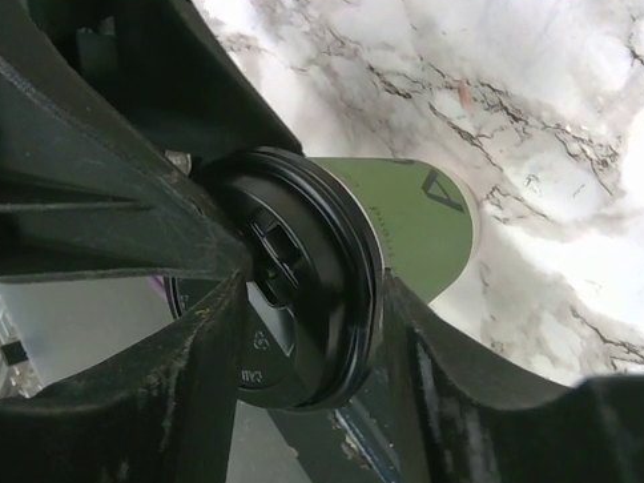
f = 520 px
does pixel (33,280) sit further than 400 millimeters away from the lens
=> no
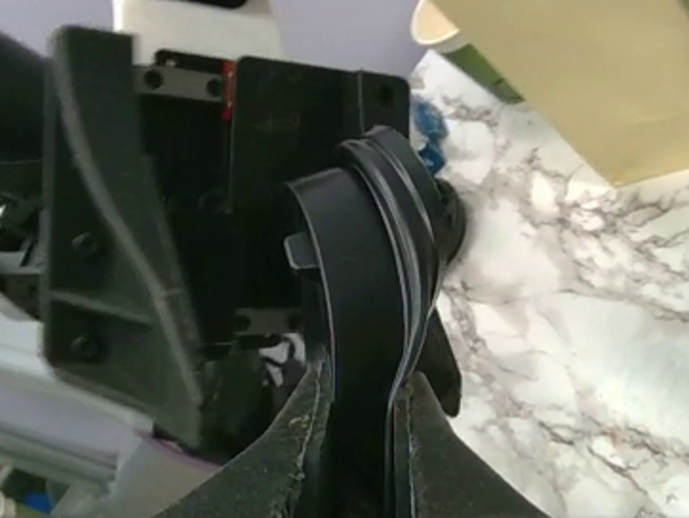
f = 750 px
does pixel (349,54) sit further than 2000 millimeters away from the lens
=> no
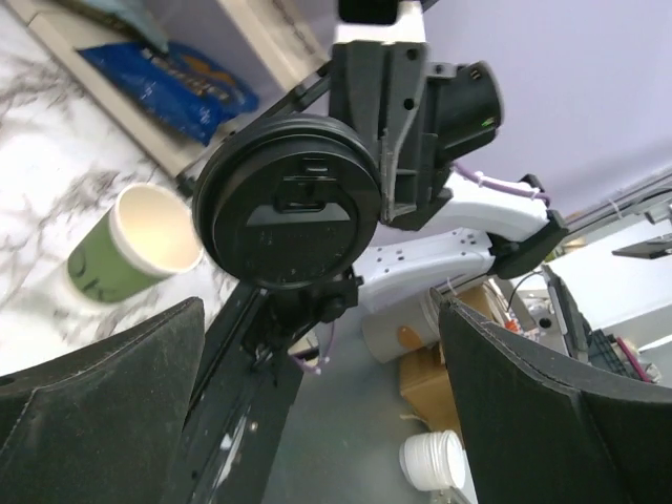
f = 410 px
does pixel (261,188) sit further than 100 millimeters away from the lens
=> yes
